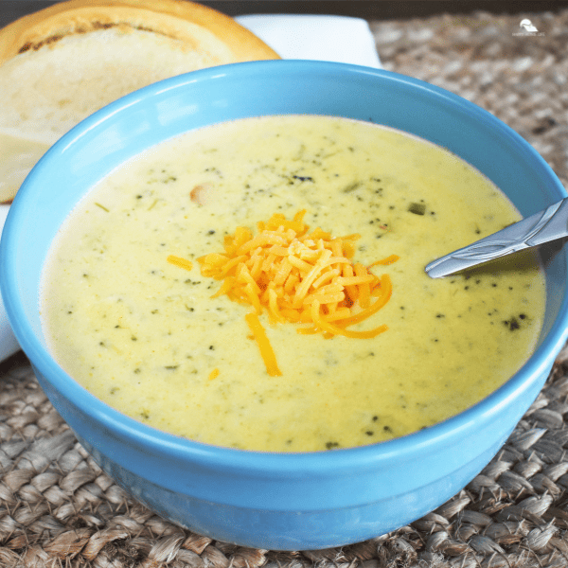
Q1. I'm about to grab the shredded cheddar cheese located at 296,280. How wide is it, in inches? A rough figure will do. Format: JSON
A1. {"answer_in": 2}

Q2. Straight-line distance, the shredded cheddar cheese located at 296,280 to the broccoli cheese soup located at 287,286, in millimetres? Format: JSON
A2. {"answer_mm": 3}

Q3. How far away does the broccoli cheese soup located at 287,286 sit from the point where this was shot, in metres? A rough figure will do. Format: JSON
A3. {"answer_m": 0.26}

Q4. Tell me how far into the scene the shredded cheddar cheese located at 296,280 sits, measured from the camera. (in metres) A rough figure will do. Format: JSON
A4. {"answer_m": 0.26}

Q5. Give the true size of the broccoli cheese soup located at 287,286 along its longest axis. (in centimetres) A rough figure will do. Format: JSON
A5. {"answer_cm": 13}

